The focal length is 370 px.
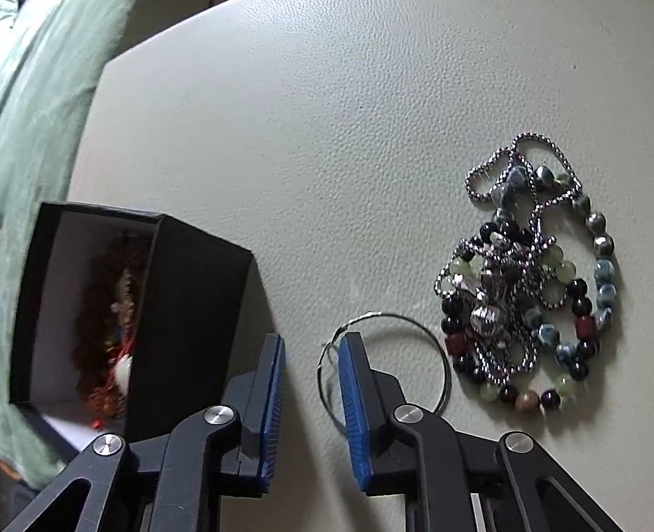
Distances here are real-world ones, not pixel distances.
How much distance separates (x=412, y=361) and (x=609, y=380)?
0.077 meters

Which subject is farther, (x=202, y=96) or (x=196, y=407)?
(x=202, y=96)

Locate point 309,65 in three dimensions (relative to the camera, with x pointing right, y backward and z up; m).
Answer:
(-0.008, -0.167, 0.102)

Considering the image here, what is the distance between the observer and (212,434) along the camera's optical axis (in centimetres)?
6.7

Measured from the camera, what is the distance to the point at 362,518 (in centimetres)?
11.9

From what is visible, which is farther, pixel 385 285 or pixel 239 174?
pixel 239 174

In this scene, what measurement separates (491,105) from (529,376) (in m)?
0.107

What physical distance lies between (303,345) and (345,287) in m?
0.028

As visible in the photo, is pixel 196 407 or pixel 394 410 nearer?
pixel 394 410

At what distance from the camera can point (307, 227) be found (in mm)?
151

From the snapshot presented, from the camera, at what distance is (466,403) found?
0.118 metres

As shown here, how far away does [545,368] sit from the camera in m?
0.110

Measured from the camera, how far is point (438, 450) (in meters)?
0.066

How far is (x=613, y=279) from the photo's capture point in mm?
101

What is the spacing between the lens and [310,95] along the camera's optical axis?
16.3 cm

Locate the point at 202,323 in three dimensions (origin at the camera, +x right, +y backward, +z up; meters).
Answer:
(-0.047, -0.132, -0.022)

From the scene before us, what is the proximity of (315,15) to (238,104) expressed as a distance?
6.9cm

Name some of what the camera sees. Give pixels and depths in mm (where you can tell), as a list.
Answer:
- box (183, 295): 120 mm
- thin silver hoop (379, 314)
